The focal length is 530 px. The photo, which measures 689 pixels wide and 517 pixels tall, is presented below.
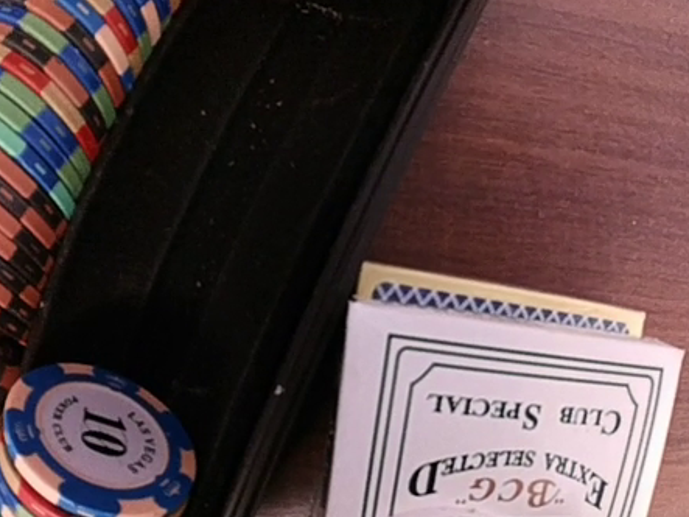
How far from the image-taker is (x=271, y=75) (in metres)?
0.114

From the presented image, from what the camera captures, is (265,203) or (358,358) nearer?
(358,358)

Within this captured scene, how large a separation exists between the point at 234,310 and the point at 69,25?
0.066m

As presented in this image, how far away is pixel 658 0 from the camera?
12.6cm

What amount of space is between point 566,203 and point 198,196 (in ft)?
0.287

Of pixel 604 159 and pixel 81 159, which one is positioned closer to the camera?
pixel 81 159

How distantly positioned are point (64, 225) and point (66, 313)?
0.018 meters

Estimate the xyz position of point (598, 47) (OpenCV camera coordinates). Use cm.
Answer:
(6.7, -5.9, 12.5)

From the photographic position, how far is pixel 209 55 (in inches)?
4.18

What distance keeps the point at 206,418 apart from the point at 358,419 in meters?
0.041

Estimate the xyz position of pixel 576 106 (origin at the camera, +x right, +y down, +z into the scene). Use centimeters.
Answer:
(5.9, -4.0, 12.4)

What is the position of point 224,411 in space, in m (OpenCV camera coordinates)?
(-0.023, 0.029, 0.096)

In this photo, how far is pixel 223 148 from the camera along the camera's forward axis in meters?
0.113

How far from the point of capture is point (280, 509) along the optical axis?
116 mm

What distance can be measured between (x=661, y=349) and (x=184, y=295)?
9.8 cm

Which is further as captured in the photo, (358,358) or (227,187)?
(227,187)

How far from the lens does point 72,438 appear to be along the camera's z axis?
84mm

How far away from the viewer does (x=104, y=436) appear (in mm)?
89

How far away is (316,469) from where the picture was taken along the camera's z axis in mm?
117

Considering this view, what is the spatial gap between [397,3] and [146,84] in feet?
0.173

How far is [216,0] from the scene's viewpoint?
0.332 ft
